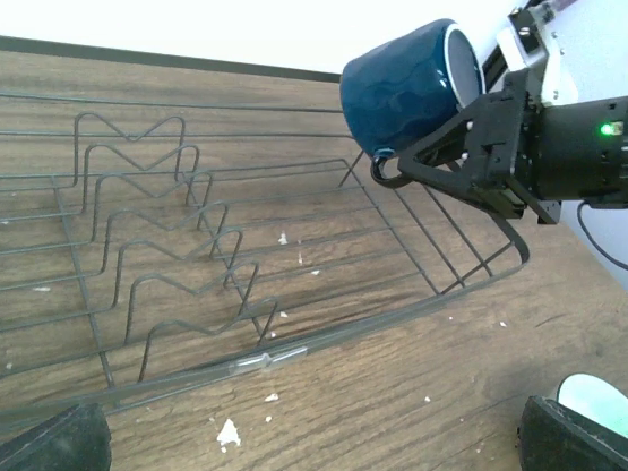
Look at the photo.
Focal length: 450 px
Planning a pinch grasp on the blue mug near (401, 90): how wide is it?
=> 73 millimetres.
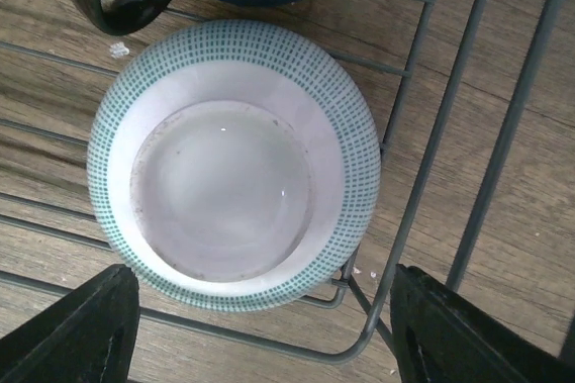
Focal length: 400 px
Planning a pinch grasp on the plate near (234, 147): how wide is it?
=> 93 millimetres.
